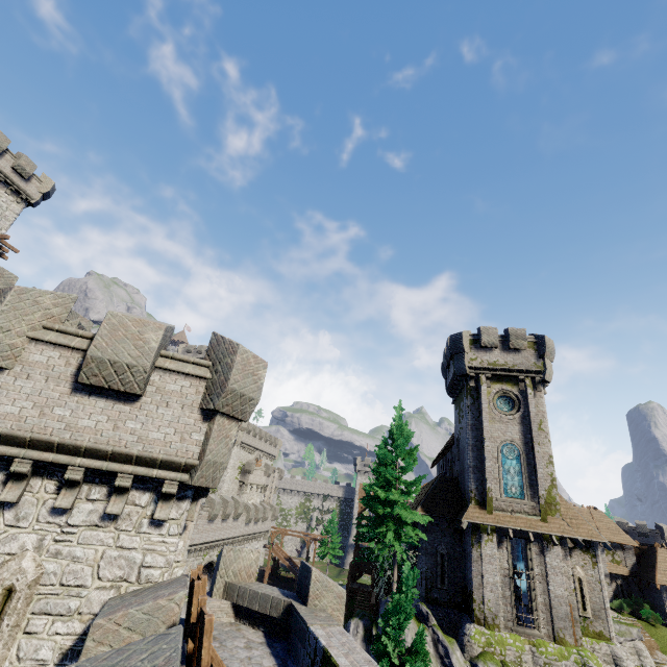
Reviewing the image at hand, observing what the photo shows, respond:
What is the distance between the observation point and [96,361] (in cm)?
774

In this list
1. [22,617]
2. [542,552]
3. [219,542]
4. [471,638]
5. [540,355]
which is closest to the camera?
[22,617]

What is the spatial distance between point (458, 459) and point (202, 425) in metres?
25.7

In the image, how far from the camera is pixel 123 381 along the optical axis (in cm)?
789

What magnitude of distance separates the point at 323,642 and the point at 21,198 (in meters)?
43.6

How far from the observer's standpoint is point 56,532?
7148 mm

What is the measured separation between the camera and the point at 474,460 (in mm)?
24891

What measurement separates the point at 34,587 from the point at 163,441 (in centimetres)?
341

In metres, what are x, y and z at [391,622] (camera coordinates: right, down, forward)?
(2.16, 10.82, 12.48)

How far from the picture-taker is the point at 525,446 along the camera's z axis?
80.7 feet

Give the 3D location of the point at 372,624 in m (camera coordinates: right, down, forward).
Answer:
(3.06, 22.79, 26.09)

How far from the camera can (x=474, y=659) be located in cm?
1894

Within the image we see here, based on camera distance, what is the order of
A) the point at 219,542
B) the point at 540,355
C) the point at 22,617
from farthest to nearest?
the point at 219,542 > the point at 540,355 > the point at 22,617

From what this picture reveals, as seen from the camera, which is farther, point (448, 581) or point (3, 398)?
point (448, 581)

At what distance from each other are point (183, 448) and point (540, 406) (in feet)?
87.3

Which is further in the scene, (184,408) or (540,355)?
(540,355)

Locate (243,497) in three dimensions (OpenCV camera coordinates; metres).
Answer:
(-15.14, 27.56, 56.00)

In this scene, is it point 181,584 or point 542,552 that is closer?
point 181,584

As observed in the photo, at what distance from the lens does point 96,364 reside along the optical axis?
7738 millimetres

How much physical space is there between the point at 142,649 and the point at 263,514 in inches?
1905

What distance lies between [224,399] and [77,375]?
341 cm

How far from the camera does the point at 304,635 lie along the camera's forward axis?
8719 millimetres

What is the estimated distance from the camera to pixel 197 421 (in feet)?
27.7
